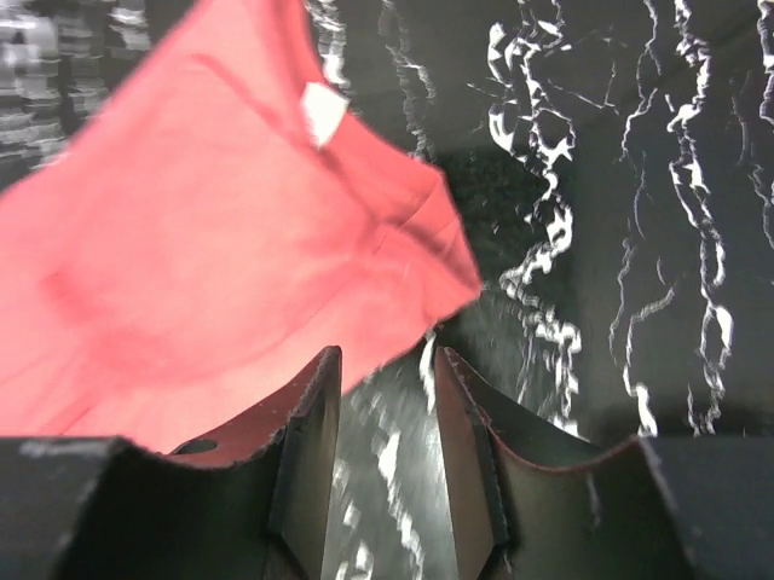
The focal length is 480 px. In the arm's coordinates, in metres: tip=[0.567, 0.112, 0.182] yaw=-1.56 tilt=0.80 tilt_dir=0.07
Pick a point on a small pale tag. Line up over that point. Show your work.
Small pale tag: pixel (323, 105)
Going straight down, the gripper lands at: (403, 308)
Gap right in the picture ≈ -0.051 m
Gap up in the picture ≈ 0.131 m
Picture right, in the arm's axes = (cos(yaw), sin(yaw)) = (cos(-1.56), sin(-1.56)) = (0.011, -1.000)
Picture up, in the arm's axes = (-sin(yaw), cos(yaw)) = (1.000, 0.011)
Move = gap right × picture right + gap up × picture up = -0.051 × (0.011, -1.000) + 0.131 × (1.000, 0.011) = (0.130, 0.052) m
Target = tip + move = (0.567, 0.112) + (0.130, 0.052) = (0.697, 0.164) m
Distance to move = √(0.130² + 0.052²) = 0.140 m
Lined up before moving (within 0.02 m)? 0.140 ≥ 0.02, so no
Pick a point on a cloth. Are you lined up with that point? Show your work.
Cloth: pixel (197, 247)
Going straight down, the gripper lands at: (403, 308)
Gap right in the picture ≈ -0.139 m
Gap up in the picture ≈ 0.041 m
Picture right, in the arm's axes = (cos(yaw), sin(yaw)) = (cos(-1.56), sin(-1.56)) = (0.011, -1.000)
Picture up, in the arm's axes = (-sin(yaw), cos(yaw)) = (1.000, 0.011)
Move = gap right × picture right + gap up × picture up = -0.139 × (0.011, -1.000) + 0.041 × (1.000, 0.011) = (0.039, 0.139) m
Target = tip + move = (0.567, 0.112) + (0.039, 0.139) = (0.606, 0.251) m
Distance to move = √(0.039² + 0.139²) = 0.144 m
Lined up (within 0.02 m)? 0.144 ≥ 0.02, so no
